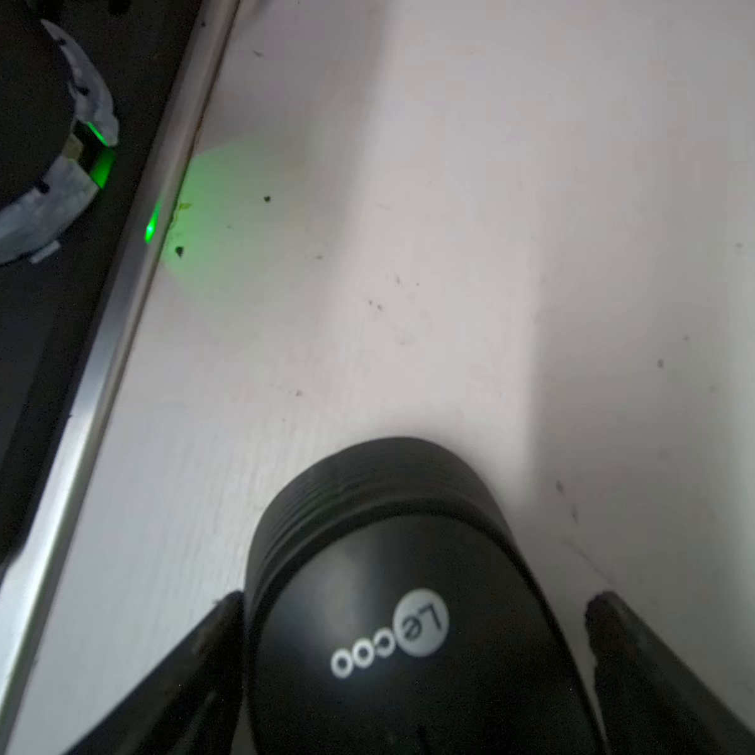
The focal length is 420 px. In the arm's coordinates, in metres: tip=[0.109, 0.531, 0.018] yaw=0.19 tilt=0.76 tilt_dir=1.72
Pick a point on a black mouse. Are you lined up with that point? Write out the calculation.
Black mouse: pixel (396, 628)
Going straight down, the gripper lands at: (424, 614)
Error right in the image ≈ -0.006 m
Error up in the image ≈ 0.004 m
Image right, in the arm's axes = (cos(yaw), sin(yaw)) = (cos(0.19), sin(0.19)) = (0.982, 0.189)
Image up, in the arm's axes = (-sin(yaw), cos(yaw)) = (-0.189, 0.982)
Move = error right * image right + error up * image up = -0.006 * (0.982, 0.189) + 0.004 * (-0.189, 0.982) = (-0.007, 0.003) m
Target = tip + move = (0.109, 0.531) + (-0.007, 0.003) = (0.102, 0.534) m
Distance to move = sqrt((-0.007)^2 + 0.003^2) = 0.008 m
Lined up (within 0.02 m)? 0.008 < 0.02, so yes
